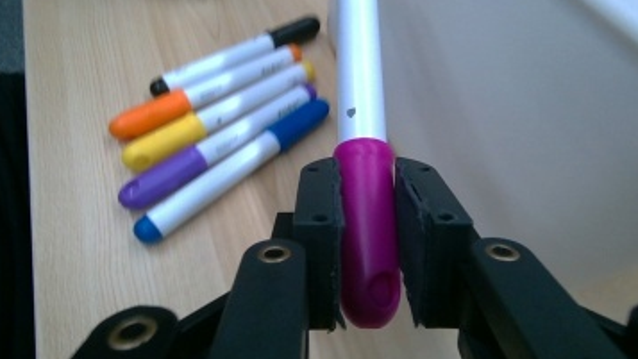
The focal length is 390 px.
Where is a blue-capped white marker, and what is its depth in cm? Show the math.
Location: (274, 140)
Edges: (138, 237), (325, 102)
Span in the image = √((325 − 138)² + (237 − 102)²) = 231 px
Real span ≈ 13.2 cm
Distance from the camera = focal length × real span / span in the image = 390 × 13.2 / 231 = 22.3 cm
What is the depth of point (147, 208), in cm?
20.7
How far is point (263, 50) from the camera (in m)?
0.274
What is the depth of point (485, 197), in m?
0.184
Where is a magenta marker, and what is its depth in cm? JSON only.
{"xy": [363, 158], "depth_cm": 10.9}
